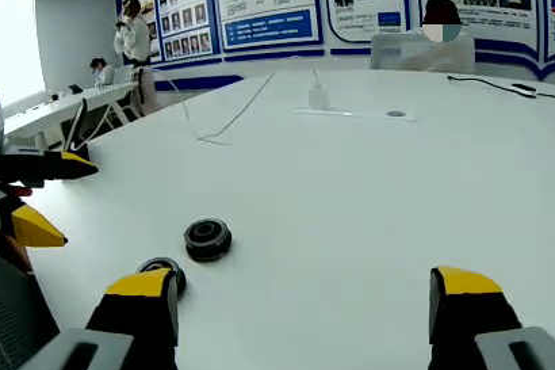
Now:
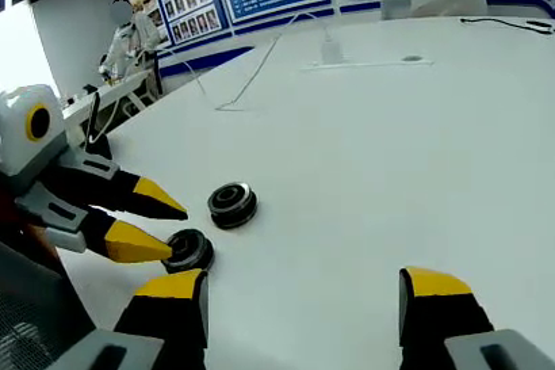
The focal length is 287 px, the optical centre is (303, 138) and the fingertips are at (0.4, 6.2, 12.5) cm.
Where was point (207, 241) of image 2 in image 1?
[182, 273]
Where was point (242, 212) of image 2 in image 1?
[217, 248]
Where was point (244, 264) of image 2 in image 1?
[217, 300]
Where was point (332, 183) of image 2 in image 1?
[307, 230]
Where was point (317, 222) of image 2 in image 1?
[290, 267]
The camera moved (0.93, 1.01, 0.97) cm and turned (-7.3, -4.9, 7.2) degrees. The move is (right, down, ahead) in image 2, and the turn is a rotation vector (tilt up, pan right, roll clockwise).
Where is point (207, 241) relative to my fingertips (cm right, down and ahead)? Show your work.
Match in image 1: (182, 273)
Lens distortion: too large to triangulate
Depth ≈ 20.0 cm
Right of the camera ≈ -7.3 cm
Down from the camera ≈ 7.9 cm
From the fingertips = (right, down, depth) - fingertips = (-7.3, 7.9, 20.0) - (0.4, 6.2, 12.5) = (-7.7, 1.7, 7.5) cm
Between the fingers? no
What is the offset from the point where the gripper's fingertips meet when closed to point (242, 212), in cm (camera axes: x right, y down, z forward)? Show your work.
Match in image 1: (217, 248)
Lens distortion: too large to triangulate
Depth ≈ 22.9 cm
Right of the camera ≈ -5.0 cm
Down from the camera ≈ 6.1 cm
From the fingertips = (right, down, depth) - fingertips = (-5.0, 6.1, 22.9) - (0.4, 6.2, 12.5) = (-5.4, -0.1, 10.4) cm
Between the fingers? no
